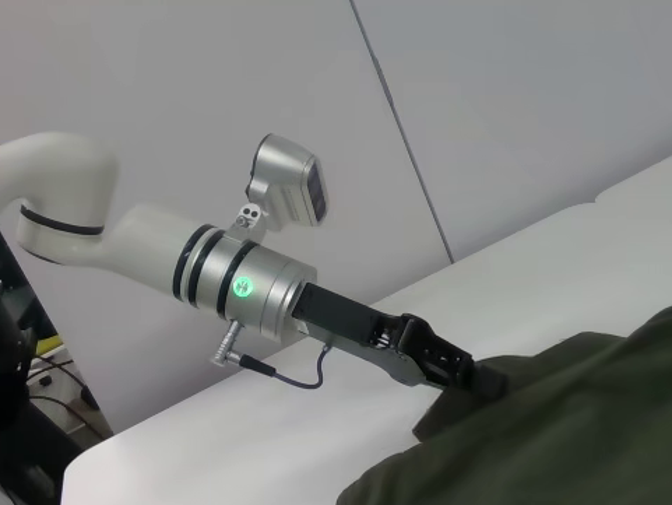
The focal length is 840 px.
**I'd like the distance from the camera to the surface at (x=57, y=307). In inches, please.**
32.7 in

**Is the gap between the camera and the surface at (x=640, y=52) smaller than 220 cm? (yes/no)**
Yes

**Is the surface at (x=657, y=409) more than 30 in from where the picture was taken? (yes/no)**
No

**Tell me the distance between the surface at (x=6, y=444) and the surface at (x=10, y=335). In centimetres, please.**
26.2 cm

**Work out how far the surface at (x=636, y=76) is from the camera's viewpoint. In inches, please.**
36.0 in

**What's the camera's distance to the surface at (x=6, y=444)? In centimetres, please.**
186.2 cm

